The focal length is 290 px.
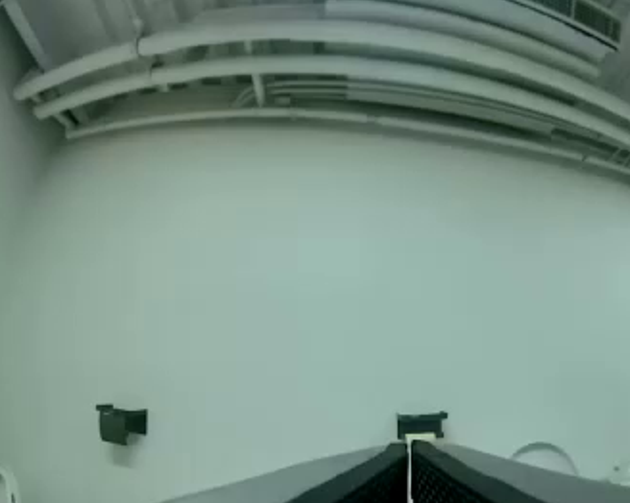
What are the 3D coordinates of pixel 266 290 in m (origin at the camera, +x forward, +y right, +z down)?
(1.159, -0.194, 0.151)

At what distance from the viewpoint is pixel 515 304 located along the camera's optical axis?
1031 mm

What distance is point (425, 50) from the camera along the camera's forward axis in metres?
1.069

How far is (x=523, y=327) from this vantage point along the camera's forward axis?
0.982m

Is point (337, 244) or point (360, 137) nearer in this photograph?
point (337, 244)

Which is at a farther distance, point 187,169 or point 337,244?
point 187,169

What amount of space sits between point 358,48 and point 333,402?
1469 millimetres

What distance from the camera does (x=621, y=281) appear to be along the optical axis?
101.4cm

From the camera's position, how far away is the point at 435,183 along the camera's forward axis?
1345mm

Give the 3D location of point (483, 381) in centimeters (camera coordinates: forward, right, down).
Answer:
(90.5, 62.8, 49.4)

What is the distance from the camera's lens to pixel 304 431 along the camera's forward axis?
904 mm

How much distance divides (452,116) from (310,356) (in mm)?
1500

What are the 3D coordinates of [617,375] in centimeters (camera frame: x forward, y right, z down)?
(80.4, 139.9, 55.5)

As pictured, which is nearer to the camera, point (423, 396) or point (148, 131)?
point (423, 396)

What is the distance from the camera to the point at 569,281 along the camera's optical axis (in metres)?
1.052

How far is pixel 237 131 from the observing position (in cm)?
158.6

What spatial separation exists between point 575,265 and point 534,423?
0.839 m

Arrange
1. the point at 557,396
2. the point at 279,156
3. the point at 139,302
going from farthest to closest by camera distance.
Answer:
the point at 279,156 → the point at 139,302 → the point at 557,396

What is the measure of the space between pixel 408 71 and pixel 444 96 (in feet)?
0.974

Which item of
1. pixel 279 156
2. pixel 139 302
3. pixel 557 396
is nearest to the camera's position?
pixel 557 396

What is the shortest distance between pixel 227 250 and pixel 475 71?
138.3cm

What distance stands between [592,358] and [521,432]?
0.537 metres

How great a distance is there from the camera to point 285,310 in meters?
1.115
